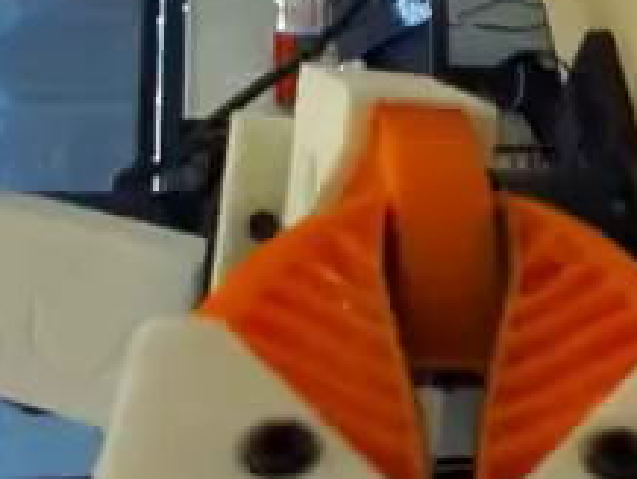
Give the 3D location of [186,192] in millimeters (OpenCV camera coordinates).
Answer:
(-48, -18, 400)

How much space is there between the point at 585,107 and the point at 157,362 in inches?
14.95

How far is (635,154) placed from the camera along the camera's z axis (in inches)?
17.92

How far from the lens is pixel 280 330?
0.544 feet

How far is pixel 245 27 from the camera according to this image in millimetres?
2490

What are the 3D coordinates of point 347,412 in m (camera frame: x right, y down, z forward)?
(0.004, 0.024, 0.153)

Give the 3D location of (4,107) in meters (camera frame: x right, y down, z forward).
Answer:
(-0.658, -0.283, 2.331)

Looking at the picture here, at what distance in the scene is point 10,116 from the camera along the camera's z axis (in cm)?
232.5

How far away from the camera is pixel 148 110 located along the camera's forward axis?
2.364 meters

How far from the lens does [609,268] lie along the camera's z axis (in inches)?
6.69

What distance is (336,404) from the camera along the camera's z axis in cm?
15.5

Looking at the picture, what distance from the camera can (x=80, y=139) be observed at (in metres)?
2.328

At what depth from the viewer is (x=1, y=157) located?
7.506 ft
